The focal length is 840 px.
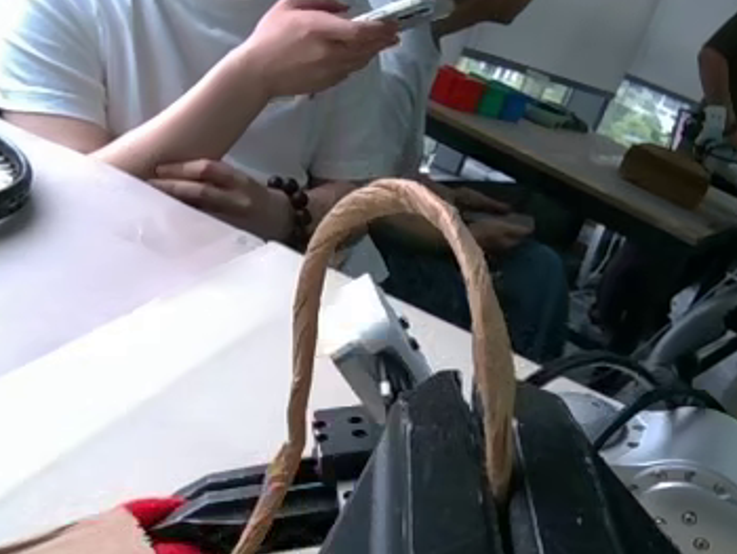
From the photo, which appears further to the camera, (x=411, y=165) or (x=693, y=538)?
(x=411, y=165)

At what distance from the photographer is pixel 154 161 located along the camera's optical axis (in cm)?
78.4

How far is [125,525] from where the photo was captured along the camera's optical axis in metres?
0.28

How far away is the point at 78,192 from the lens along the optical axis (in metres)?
0.65

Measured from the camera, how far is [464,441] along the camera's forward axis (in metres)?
0.08

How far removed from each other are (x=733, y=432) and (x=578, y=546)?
0.921 ft

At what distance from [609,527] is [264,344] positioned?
1.534 feet

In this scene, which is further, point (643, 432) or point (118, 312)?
point (118, 312)

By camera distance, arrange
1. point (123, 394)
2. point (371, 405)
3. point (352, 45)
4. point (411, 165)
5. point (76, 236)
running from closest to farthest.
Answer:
point (371, 405), point (123, 394), point (76, 236), point (352, 45), point (411, 165)

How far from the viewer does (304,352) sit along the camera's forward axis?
0.14 meters

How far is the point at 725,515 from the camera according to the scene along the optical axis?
29.4cm

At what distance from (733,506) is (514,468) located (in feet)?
0.85

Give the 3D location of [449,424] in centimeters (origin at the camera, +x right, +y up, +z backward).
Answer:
(0.8, -1.4, -7.9)

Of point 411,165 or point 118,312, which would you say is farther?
point 411,165

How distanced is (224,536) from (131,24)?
0.70 m

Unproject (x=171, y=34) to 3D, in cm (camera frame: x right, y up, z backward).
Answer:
(-20.5, 25.2, -90.6)

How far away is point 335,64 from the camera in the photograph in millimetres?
799

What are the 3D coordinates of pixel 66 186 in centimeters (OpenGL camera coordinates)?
(-23.2, 6.8, -65.7)

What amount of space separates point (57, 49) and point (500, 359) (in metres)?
0.84

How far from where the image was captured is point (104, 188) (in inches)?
27.12

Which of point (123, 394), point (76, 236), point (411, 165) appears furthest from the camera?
point (411, 165)

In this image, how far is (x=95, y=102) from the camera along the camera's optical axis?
33.97 inches

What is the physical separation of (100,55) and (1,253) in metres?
0.41
